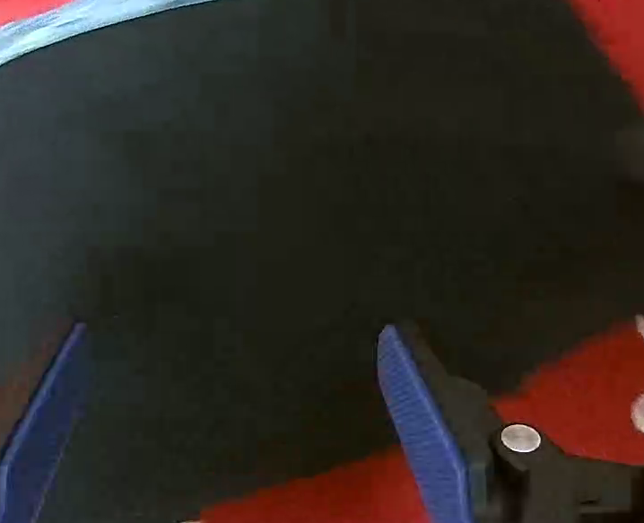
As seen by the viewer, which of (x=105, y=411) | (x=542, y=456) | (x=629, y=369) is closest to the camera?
(x=542, y=456)

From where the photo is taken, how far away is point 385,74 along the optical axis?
18.2cm

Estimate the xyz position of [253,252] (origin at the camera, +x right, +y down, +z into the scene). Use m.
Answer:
(-0.021, -0.003, 0.170)

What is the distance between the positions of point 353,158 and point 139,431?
0.110 m

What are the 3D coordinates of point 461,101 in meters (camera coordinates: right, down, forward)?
(0.049, -0.053, 0.181)

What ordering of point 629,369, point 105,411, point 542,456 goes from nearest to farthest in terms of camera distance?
1. point 542,456
2. point 105,411
3. point 629,369

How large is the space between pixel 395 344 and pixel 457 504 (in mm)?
41

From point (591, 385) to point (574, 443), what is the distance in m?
0.026

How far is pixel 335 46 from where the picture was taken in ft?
0.601

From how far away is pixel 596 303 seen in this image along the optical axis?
0.176 m

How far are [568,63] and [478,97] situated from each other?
43 millimetres

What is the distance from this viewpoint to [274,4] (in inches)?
7.32

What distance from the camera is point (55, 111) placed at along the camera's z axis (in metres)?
0.175

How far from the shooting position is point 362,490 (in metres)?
0.207

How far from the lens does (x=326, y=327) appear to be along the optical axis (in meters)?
0.168

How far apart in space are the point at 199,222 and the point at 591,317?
0.136 m

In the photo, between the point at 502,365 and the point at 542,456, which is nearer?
the point at 542,456

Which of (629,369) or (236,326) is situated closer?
(236,326)

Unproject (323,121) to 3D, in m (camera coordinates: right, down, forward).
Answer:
(0.001, -0.046, 0.178)

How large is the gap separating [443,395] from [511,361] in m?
0.092

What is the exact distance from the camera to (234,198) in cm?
17.2

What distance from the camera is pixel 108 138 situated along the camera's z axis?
0.174 m
